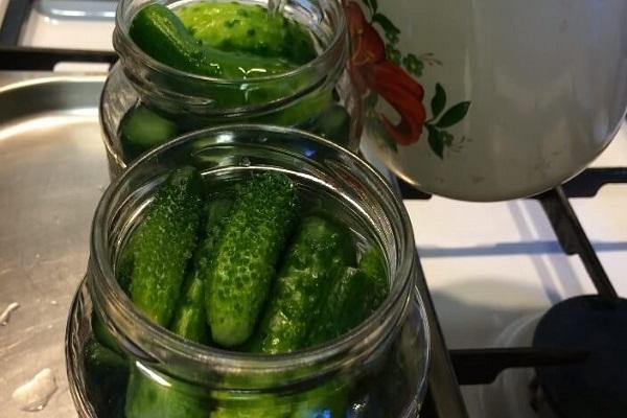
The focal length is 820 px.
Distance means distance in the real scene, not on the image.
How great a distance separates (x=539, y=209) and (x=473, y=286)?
0.10 m

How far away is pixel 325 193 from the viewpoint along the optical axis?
370 millimetres

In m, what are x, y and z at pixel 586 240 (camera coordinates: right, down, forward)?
(0.18, 0.02, 0.53)

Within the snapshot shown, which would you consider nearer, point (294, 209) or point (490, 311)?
point (294, 209)

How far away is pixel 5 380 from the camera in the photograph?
46 cm

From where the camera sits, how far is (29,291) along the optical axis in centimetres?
51

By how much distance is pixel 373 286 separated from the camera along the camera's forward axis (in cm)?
32

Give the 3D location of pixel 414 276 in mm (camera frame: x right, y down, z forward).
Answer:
(38, 26, 313)

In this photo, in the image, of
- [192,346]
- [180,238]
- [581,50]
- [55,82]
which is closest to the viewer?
[192,346]

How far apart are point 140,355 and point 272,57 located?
0.61 feet

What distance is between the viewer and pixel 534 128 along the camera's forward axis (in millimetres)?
405

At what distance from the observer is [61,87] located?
636 millimetres

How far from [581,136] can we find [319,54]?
141 millimetres

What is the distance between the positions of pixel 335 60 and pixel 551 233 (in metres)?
0.26

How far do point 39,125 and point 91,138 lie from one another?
4cm

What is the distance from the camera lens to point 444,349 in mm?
442

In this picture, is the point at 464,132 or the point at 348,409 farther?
the point at 464,132

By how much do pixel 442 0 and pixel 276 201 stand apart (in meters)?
0.12

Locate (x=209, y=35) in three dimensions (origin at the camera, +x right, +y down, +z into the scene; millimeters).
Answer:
(-53, -89, 420)

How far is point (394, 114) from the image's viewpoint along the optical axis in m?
0.44

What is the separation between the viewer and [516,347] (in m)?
0.47

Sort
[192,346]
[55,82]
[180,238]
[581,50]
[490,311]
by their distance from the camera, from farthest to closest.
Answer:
[55,82], [490,311], [581,50], [180,238], [192,346]

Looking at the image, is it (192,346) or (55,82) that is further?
(55,82)
